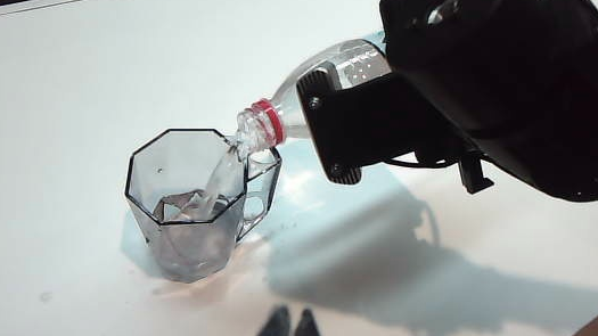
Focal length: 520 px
[request] lateral delta fingertips to the bottle at (272, 120)
Use centimeters. A rough figure will do. Use a full sentence.
[reply] The left/right gap between the gripper fingers and the bottle at (272, 120) measures 4 centimetres left.
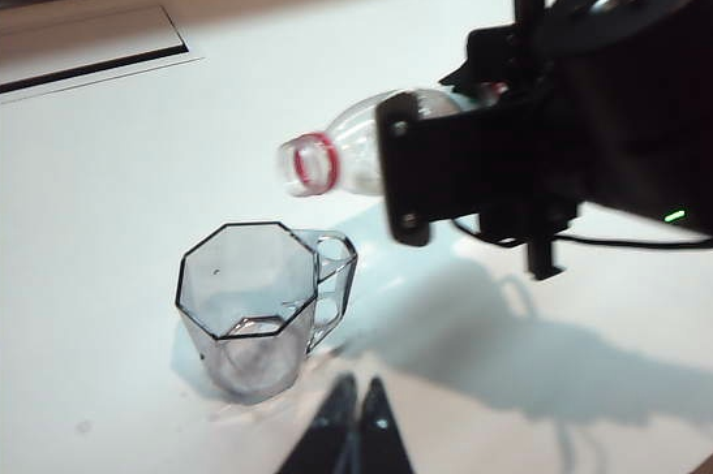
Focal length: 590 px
[request] lateral delta fingertips to the mug at (265, 285)
Use centimeters. A rough figure will do. Use a full sentence.
[reply] The left/right gap between the gripper fingers and the mug at (265, 285) measures 10 centimetres left.
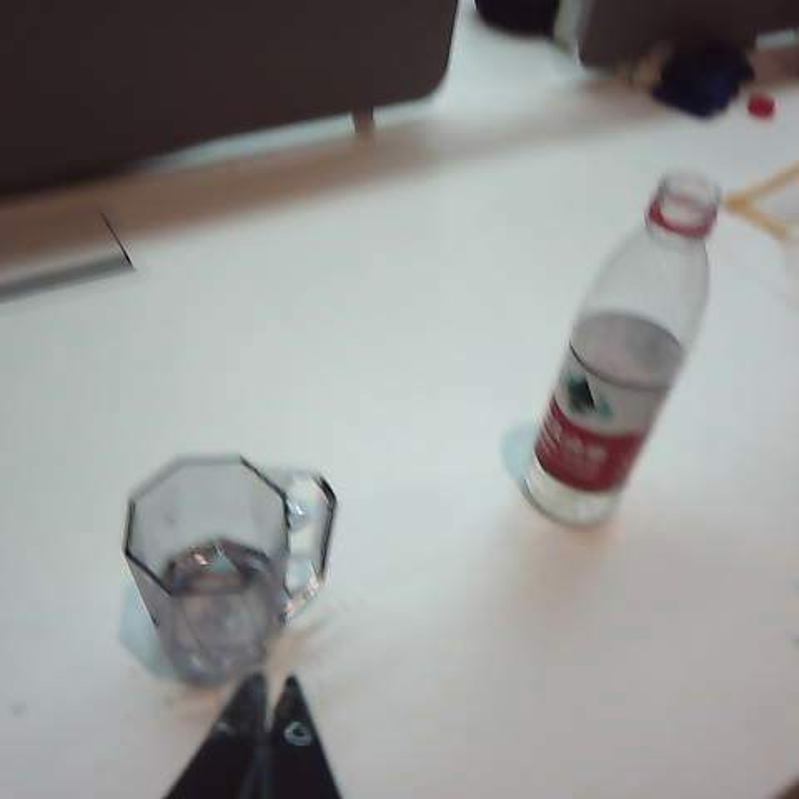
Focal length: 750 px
[request] lateral delta fingertips to the bottle at (641, 308)
Use centimeters. A rough figure will do. Use a full sentence.
[reply] The left/right gap between the gripper fingers and the bottle at (641, 308) measures 16 centimetres right.
